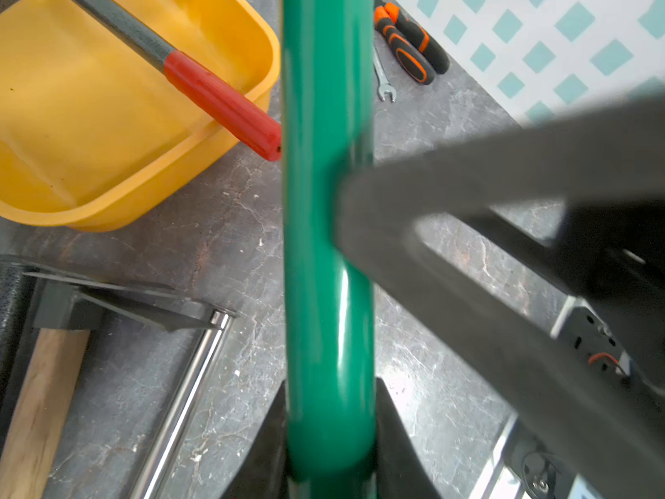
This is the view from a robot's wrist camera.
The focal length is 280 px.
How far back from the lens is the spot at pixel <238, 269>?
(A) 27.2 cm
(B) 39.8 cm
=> A
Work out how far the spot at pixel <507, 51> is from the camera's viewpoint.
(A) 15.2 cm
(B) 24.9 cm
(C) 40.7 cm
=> C
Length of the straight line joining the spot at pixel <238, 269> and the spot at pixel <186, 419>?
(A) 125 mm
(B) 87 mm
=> A
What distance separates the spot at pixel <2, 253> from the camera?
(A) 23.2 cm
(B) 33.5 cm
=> A
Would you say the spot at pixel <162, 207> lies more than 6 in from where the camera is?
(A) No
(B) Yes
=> B
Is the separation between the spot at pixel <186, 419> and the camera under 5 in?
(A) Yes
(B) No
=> B
